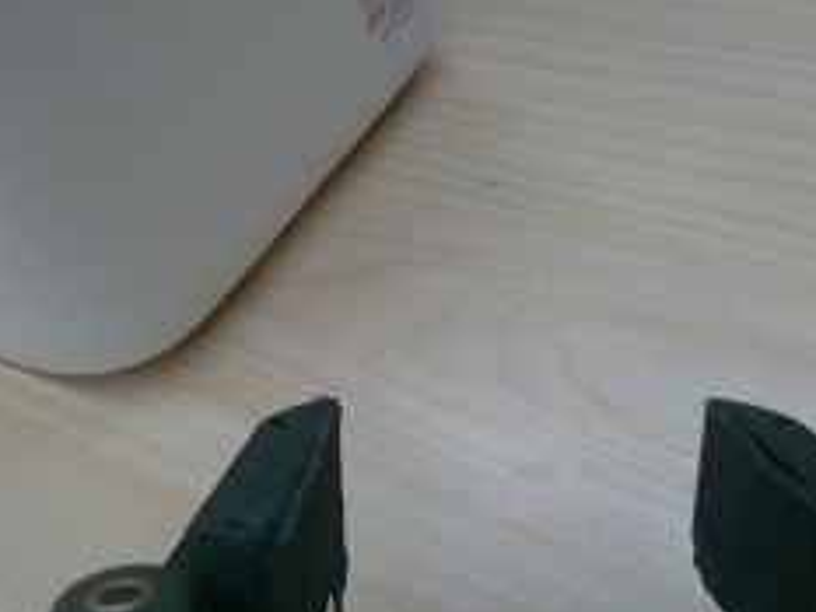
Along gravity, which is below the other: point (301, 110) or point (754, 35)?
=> Point (754, 35)
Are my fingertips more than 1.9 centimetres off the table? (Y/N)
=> Y
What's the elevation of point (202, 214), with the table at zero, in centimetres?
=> About 3.3 centimetres
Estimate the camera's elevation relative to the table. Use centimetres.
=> About 13.9 centimetres
